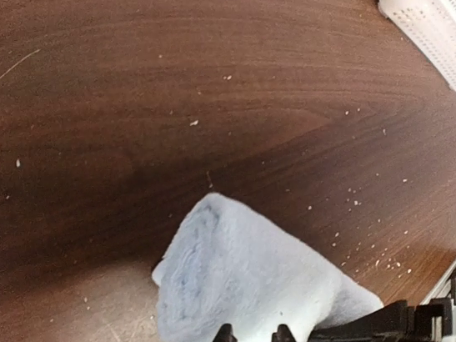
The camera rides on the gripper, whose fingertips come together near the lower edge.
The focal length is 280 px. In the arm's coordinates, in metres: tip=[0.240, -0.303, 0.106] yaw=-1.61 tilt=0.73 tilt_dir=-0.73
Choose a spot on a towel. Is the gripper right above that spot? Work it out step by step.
Towel: pixel (232, 268)
Where the gripper would land: (222, 315)
Offset right in the image ≈ 0.005 m
Offset up in the image ≈ 0.021 m
Image right, in the arm's axes = (cos(yaw), sin(yaw)) = (cos(-1.61), sin(-1.61)) = (-0.039, -0.999)
Image up, in the arm's axes = (-sin(yaw), cos(yaw)) = (0.999, -0.039)
Move = offset right * image right + offset up * image up = 0.005 * (-0.039, -0.999) + 0.021 * (0.999, -0.039) = (0.021, -0.006) m
Target = tip + move = (0.240, -0.303) + (0.021, -0.006) = (0.261, -0.309) m
Length of the move = sqrt(0.021^2 + (-0.006)^2) = 0.022 m
Lined up (within 0.02 m)? 0.022 >= 0.02, so no
